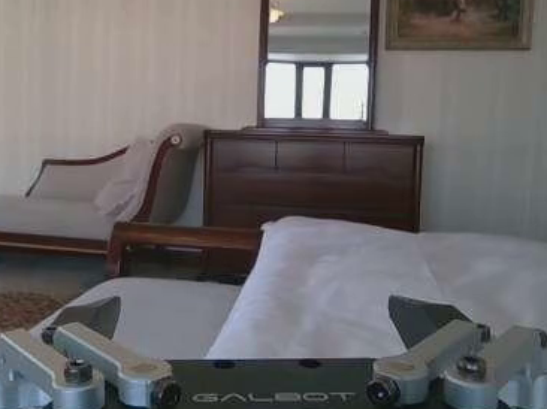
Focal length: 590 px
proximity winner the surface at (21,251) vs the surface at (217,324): the surface at (217,324)
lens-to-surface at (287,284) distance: 3 ft
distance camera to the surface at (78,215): 10 ft
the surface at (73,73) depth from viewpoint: 12 ft
